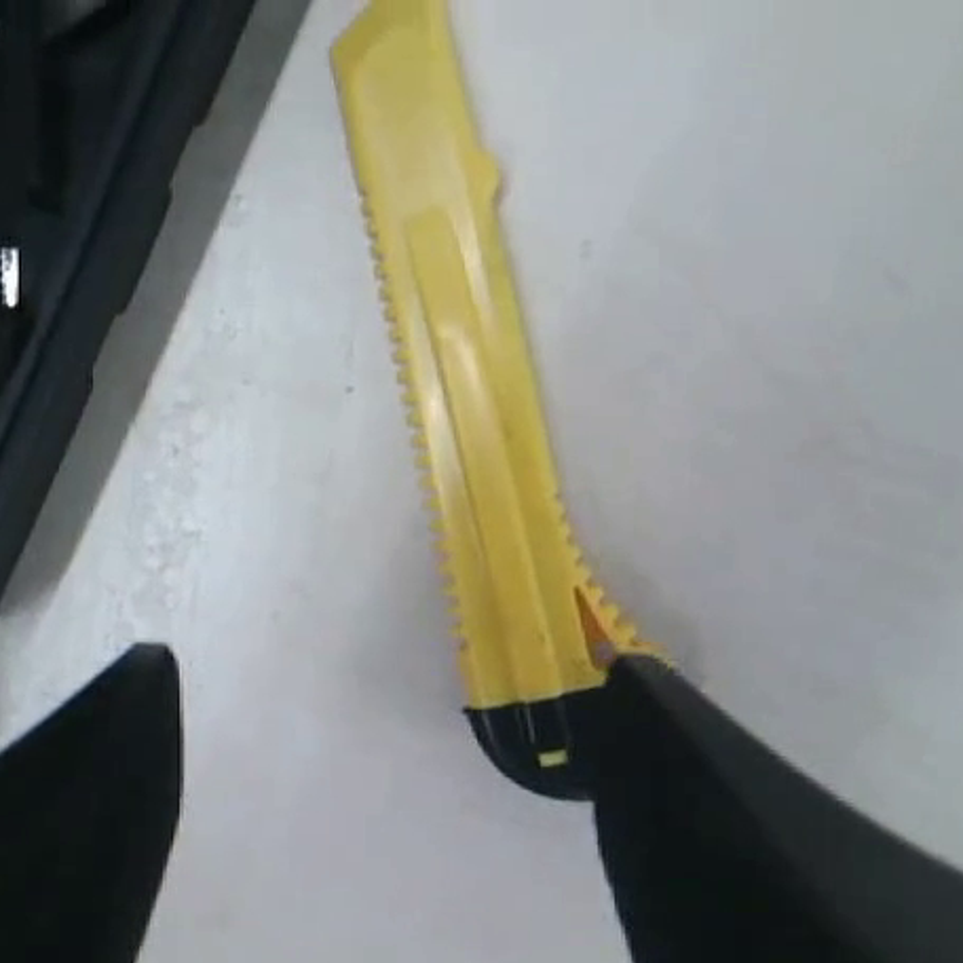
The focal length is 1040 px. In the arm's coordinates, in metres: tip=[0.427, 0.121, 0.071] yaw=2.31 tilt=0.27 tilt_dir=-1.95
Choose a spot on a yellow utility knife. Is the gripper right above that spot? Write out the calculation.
Yellow utility knife: at (539, 628)
Spot straight below the gripper: (412, 592)
Gap right in the image ≈ 0.023 m
Gap up in the image ≈ -0.001 m
Image right, in the arm's axes = (cos(yaw), sin(yaw)) = (cos(2.31), sin(2.31)) = (-0.674, 0.739)
Image up, in the arm's axes = (-sin(yaw), cos(yaw)) = (-0.739, -0.674)
Move = gap right × image right + gap up × image up = 0.023 × (-0.674, 0.739) + (-0.001) × (-0.739, -0.674) = (-0.015, 0.018) m
Goal = tip + move = (0.427, 0.121) + (-0.015, 0.018) = (0.412, 0.139) m
Length of the move = √((-0.015)² + 0.018²) = 0.023 m
Lined up (within 0.02 m)? 0.023 ≥ 0.02, so no
